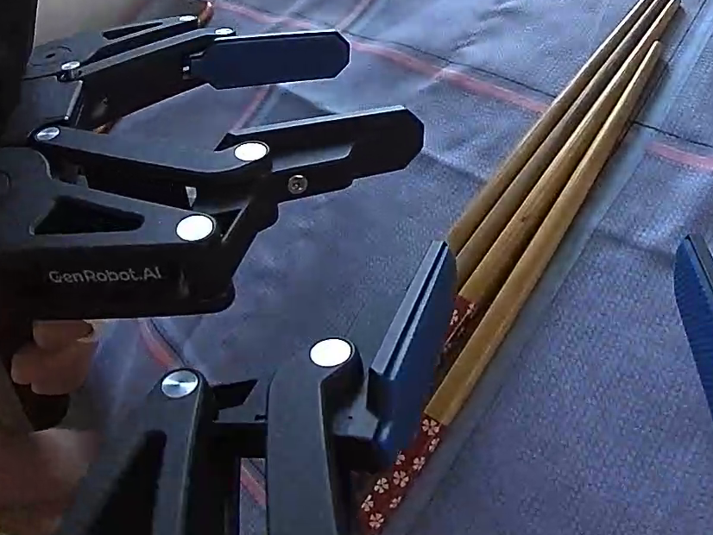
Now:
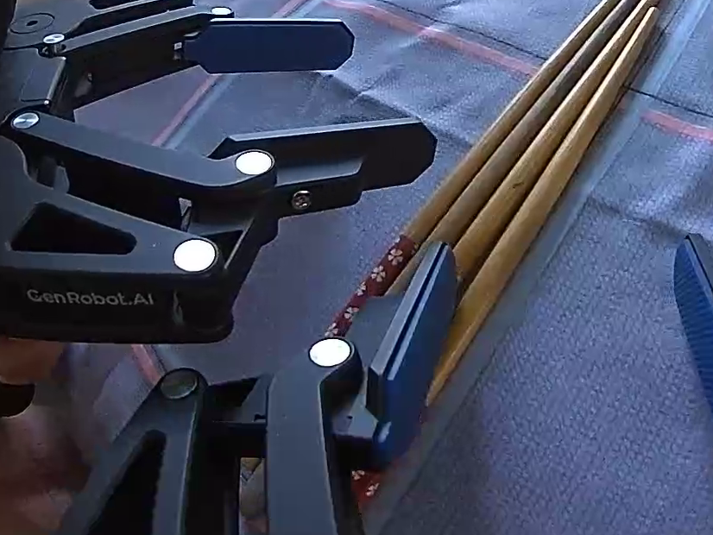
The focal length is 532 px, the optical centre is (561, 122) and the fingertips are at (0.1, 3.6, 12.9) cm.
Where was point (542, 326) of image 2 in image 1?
[552, 351]
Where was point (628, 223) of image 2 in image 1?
[633, 252]
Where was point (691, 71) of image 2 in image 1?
[694, 102]
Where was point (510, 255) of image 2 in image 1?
[521, 285]
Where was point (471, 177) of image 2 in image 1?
[485, 213]
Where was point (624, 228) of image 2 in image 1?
[628, 257]
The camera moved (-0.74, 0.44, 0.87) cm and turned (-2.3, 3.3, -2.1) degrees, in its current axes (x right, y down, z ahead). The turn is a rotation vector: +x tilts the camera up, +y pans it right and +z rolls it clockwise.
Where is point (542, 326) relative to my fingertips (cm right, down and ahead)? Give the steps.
Match in image 1: (552, 351)
Lens distortion: noticeable, but triangulation still works here
With the camera's turn undone = (552, 351) rotated by (2.3, -3.3, 2.1) degrees = (514, 326)
Disparity in x = 514 - 542 = -28 px
Pixels from centre = 514 - 561 = -47 px
Depth = (focal length * move right - pixels from centre * move ahead) / disparity = (532 * (-0.74) - (-47) * 0.87) / (-28) = (-393.68 - (-40.89)) / (-28) = -352.79 / (-28) = 12.6 cm
Right of the camera ≈ -0.5 cm
Down from the camera ≈ 5.1 cm
Offset = (right, down, depth) - fingertips = (-0.5, 5.1, 12.6) - (0.1, 3.6, 12.9) = (-0.6, 1.5, -0.3) cm
Between the fingers? maybe
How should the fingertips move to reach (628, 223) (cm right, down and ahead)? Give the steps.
Match in image 1: (633, 252)
Lens distortion: small
With the camera's turn undone = (633, 252) rotated by (2.3, -3.3, 2.1) degrees = (597, 231)
Disparity in x = 597 - 628 = -31 px
Pixels from centre = 597 - 561 = 36 px
Depth = (focal length * move right - pixels from centre * move ahead) / disparity = (532 * (-0.74) - 36 * 0.87) / (-31) = (-393.68 - 31.32) / (-31) = -425 / (-31) = 13.7 cm
Right of the camera = (x - centre x) * depth / focal length = (628 - 561) * 13.7 / 532 = 1.7 cm
Down from the camera = (y - centre y) * depth / focal length = (223 - 122) * 13.7 / 532 = 2.6 cm
Offset = (right, down, depth) - fingertips = (1.7, 2.6, 13.7) - (0.1, 3.6, 12.9) = (1.6, -1.0, 0.8) cm
Between the fingers? maybe
